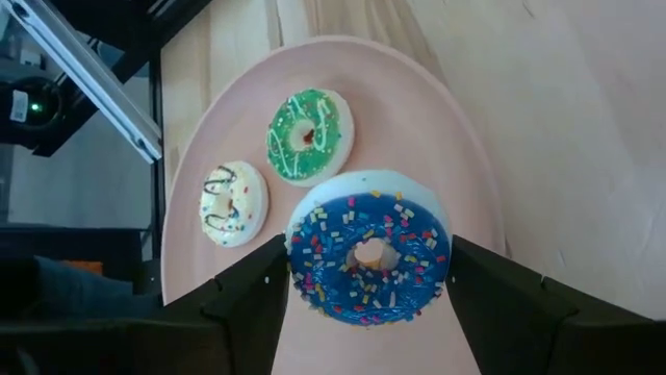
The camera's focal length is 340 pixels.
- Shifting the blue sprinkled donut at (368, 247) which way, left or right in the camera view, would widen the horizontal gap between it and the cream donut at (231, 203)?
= right
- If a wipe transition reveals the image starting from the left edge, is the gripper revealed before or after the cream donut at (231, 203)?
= after
